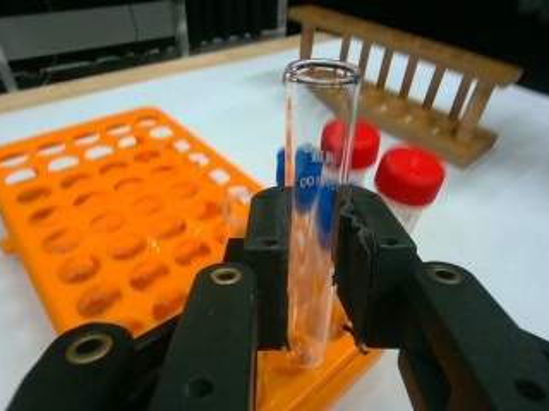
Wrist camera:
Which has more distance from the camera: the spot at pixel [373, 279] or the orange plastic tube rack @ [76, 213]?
The orange plastic tube rack @ [76, 213] is more distant.
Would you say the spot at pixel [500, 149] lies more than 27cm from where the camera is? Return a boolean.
True
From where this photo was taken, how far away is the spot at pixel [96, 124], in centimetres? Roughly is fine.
27cm from the camera.
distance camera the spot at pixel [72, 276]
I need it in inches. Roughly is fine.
Roughly 7in.
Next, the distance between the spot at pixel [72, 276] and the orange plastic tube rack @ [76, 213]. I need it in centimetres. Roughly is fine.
It's about 4cm.
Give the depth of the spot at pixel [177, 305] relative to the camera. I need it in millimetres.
The depth is 161mm.
